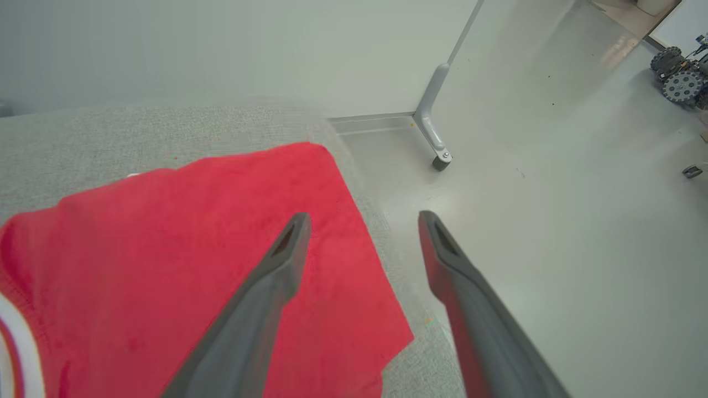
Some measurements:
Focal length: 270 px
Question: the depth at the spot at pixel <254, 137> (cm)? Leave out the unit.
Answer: 29.5

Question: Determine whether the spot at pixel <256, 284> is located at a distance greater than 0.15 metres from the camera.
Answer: No

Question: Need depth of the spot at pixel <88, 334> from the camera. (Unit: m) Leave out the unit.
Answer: 0.123

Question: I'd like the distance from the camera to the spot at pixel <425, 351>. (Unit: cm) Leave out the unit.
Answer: 21.3

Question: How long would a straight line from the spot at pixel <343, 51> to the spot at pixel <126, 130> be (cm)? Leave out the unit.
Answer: 49.1

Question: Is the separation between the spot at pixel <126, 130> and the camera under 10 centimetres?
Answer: No

